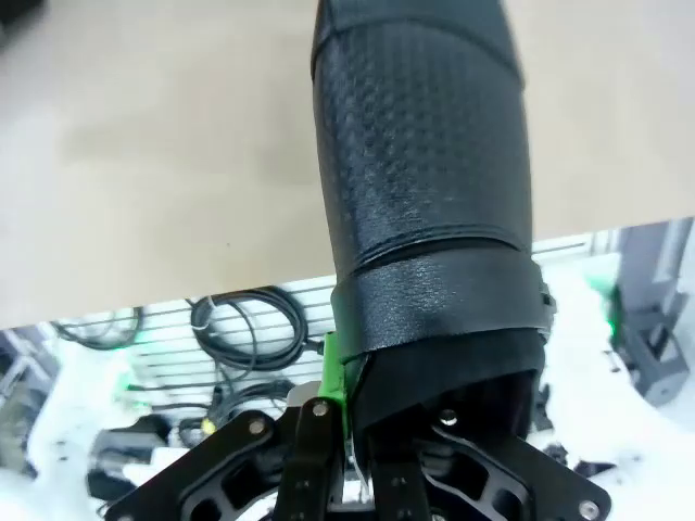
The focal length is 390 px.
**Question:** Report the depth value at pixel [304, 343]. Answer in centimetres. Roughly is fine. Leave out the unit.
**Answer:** 59

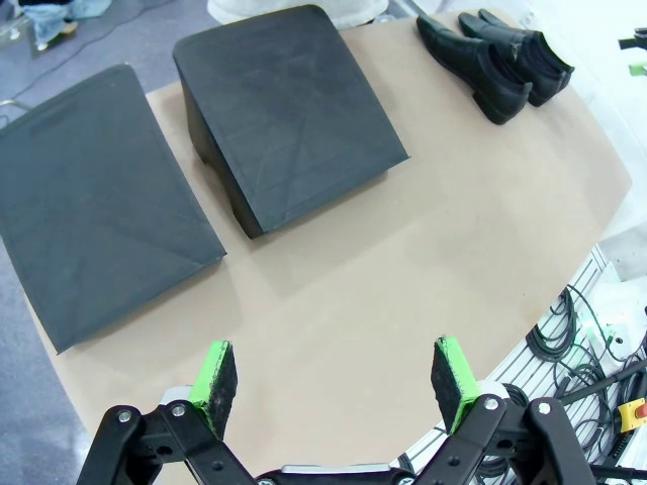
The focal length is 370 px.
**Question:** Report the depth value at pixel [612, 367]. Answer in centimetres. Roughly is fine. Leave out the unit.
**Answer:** 67

